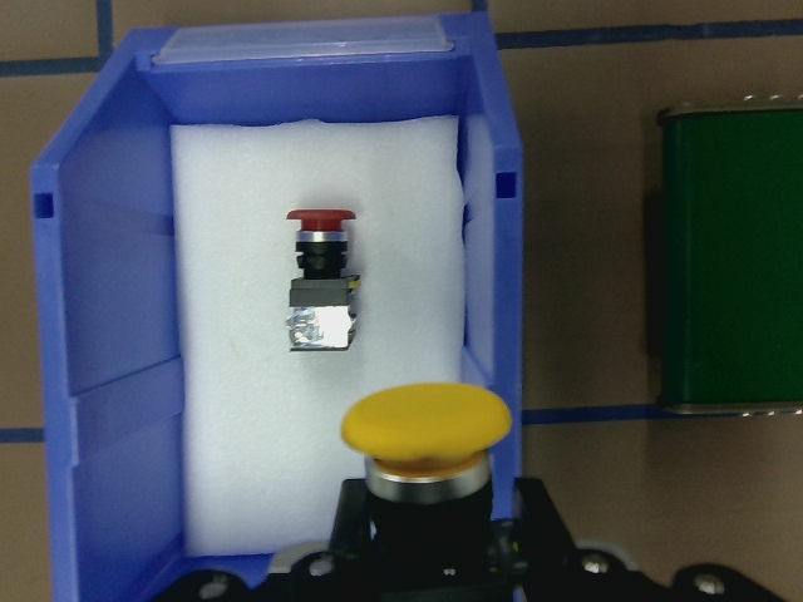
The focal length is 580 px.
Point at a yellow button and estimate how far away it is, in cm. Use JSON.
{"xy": [433, 425], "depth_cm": 14.6}
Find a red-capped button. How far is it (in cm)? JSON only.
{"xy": [319, 220], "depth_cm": 32.6}
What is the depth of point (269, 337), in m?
0.341
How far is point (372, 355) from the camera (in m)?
0.340
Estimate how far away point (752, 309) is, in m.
0.311
